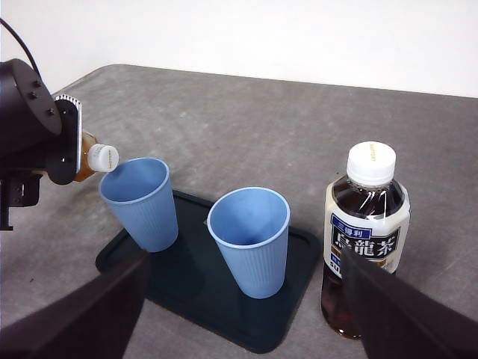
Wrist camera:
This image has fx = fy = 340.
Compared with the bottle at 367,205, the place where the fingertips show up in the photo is lower.
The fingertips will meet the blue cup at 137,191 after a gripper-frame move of 14.2 cm to the left, 10.4 cm down and 30.3 cm forward.
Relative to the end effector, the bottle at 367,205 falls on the right.
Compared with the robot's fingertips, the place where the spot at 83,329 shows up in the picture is lower.
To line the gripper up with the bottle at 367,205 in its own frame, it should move 8.6 cm to the right and 3.2 cm down.
